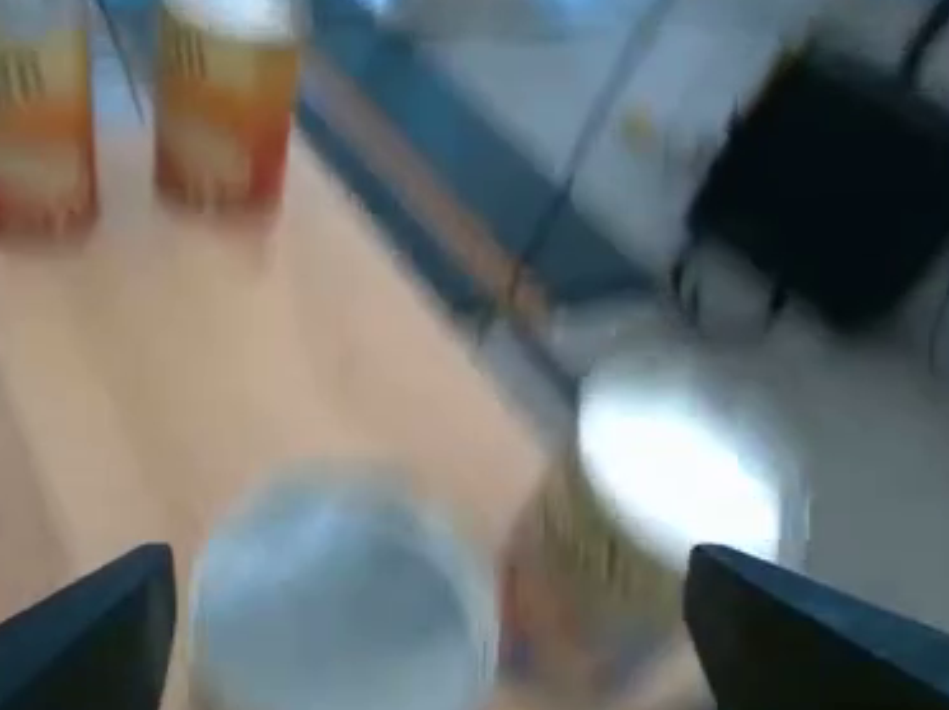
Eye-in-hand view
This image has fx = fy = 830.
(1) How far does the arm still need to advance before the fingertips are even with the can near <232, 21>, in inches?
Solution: 10.9
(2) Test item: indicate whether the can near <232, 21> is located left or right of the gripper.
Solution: left
